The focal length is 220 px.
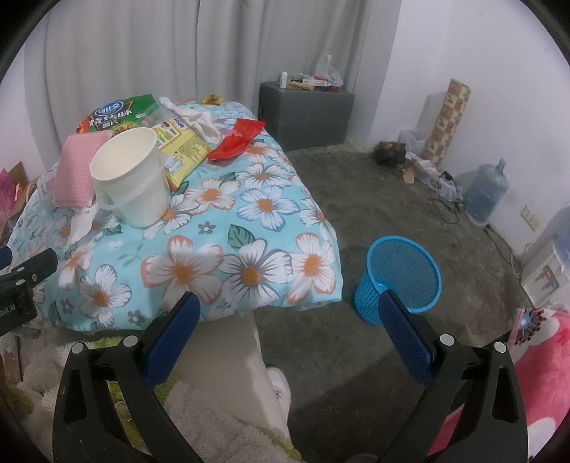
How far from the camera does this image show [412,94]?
113.8 cm

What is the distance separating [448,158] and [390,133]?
1.516 ft

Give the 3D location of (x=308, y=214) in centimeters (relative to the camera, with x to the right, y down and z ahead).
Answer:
(1.6, -1.8, 20.3)

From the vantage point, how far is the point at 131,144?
0.447 ft

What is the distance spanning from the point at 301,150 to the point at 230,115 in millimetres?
962

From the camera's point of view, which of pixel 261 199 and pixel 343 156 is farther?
pixel 343 156

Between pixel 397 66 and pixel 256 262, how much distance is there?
1476 millimetres

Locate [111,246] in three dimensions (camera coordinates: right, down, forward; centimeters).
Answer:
(-15.2, 1.1, 14.0)

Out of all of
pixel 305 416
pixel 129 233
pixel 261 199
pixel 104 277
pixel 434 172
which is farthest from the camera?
pixel 434 172

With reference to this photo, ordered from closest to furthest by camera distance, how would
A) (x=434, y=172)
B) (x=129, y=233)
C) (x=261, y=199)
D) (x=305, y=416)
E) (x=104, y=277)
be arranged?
1. (x=104, y=277)
2. (x=129, y=233)
3. (x=261, y=199)
4. (x=305, y=416)
5. (x=434, y=172)

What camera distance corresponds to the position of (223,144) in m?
0.26

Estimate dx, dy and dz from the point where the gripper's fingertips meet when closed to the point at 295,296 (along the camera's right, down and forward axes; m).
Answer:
(0.002, 0.011, 0.033)

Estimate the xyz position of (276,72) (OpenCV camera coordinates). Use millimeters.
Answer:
(-88, -1001, 1095)

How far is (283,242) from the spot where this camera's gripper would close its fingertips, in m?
0.06

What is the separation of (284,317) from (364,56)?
1.55 meters

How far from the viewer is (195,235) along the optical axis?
164 millimetres

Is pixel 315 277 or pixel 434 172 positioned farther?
pixel 434 172

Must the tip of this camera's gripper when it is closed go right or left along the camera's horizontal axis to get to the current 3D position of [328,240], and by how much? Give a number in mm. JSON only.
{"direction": "right", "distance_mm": 31}

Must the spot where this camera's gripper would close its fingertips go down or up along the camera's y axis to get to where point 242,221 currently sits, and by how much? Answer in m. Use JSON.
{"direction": "up", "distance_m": 0.047}

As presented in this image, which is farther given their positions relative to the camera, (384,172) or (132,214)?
(384,172)

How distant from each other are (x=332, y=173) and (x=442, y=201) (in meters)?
0.73

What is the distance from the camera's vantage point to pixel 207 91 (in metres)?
0.94

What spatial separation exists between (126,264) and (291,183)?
0.18m

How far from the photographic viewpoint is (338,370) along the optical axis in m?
0.50

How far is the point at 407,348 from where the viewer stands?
0.07 m

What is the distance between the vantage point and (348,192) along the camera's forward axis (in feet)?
3.34

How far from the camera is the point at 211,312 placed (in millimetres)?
143
